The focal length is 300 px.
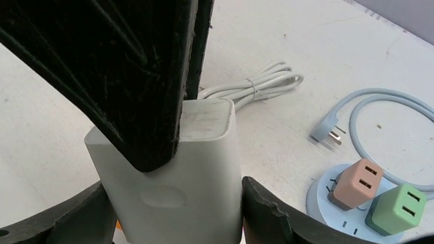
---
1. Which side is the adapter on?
Right
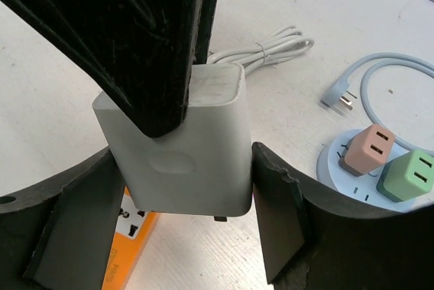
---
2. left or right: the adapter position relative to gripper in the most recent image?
Right
